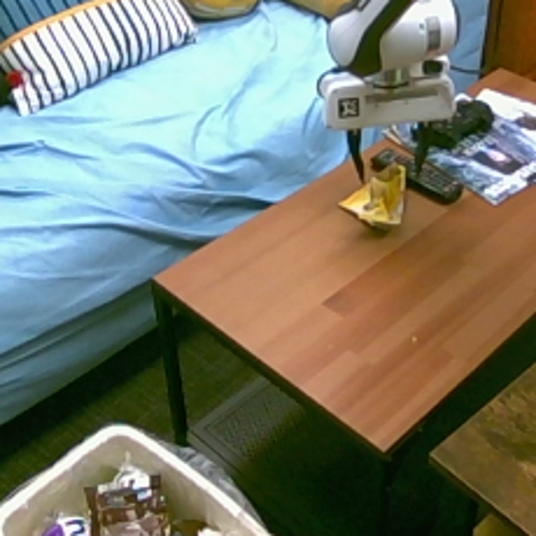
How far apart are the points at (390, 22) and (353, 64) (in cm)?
9.2
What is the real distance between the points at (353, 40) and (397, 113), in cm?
23.4
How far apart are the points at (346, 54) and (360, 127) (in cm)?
21.5
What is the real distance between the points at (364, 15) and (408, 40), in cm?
8.2
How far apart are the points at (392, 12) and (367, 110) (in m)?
0.285
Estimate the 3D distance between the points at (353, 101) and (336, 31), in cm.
19.1
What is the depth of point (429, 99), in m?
1.375
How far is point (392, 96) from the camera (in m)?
1.367
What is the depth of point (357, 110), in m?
1.367
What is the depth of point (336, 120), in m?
1.369
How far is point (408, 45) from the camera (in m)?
1.195
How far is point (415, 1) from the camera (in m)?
1.086
